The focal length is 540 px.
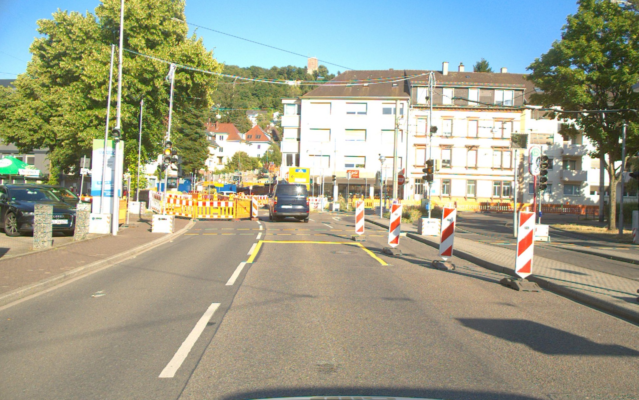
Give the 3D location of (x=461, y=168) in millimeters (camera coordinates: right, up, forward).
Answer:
(15824, 3069, 62142)

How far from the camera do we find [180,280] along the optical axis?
942cm

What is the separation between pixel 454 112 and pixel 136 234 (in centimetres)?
5003

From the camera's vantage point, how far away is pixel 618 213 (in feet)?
128

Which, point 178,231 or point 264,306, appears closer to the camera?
point 264,306

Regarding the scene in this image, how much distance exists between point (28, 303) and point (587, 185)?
212 ft

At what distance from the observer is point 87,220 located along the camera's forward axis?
15.2 metres

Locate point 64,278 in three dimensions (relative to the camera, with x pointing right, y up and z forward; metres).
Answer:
(-4.61, -1.37, 9.49)

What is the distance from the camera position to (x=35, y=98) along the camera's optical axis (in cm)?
4909

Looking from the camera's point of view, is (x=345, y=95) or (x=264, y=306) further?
(x=345, y=95)

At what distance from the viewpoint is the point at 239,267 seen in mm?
11089

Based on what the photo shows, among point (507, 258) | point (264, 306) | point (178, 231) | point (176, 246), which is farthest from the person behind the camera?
point (178, 231)

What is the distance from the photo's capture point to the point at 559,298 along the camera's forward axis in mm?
8480

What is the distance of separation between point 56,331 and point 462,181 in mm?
59265

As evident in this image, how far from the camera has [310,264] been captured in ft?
37.7

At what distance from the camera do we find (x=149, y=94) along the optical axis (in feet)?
95.9

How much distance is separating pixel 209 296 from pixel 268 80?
1353 cm

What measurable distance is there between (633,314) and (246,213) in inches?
965

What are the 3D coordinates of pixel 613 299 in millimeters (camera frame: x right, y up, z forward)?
(4188, -1411, 7791)

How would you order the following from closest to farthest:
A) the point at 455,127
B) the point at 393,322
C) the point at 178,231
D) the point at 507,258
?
the point at 393,322
the point at 507,258
the point at 178,231
the point at 455,127

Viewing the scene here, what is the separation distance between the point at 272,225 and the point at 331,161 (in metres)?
38.7

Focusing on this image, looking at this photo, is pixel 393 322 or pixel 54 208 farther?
pixel 54 208

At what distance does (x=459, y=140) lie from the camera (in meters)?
62.1
